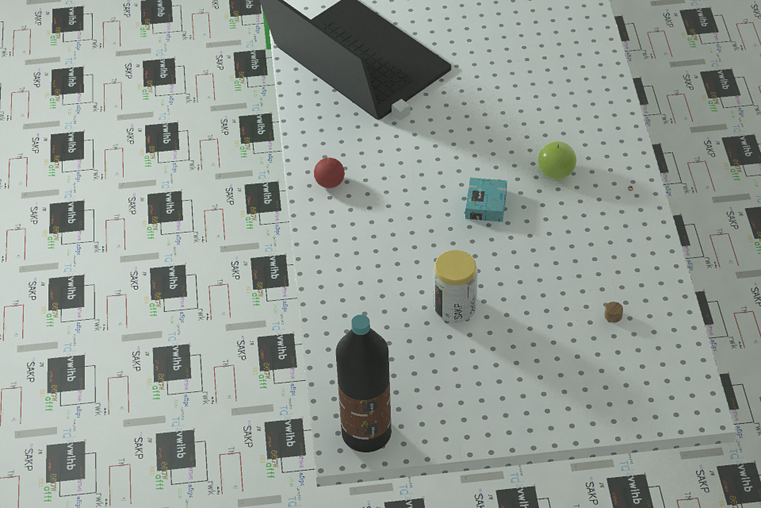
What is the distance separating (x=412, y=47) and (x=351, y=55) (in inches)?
11.80

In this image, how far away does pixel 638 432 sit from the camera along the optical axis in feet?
10.19

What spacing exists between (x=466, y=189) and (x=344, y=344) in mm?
673

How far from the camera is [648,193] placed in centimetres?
347.2

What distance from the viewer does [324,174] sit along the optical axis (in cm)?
346.1

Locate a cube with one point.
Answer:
(400, 109)

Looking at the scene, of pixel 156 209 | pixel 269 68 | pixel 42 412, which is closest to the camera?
pixel 42 412

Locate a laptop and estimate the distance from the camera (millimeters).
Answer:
(346, 69), 3545 millimeters

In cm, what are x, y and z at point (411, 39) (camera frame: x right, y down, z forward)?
(6.6, -45.4, 375.7)

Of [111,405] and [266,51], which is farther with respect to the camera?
[266,51]

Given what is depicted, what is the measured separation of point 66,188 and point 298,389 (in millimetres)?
887

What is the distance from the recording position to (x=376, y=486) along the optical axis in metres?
3.92

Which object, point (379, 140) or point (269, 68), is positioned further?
point (269, 68)

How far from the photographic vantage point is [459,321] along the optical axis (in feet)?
10.71

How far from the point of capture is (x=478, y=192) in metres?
3.44

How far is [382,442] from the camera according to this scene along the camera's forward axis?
3.09 meters

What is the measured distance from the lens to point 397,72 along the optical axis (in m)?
3.69

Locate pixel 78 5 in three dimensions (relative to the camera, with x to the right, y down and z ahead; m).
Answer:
(-0.848, -0.697, 4.982)

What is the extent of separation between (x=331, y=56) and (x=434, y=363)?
0.71 m
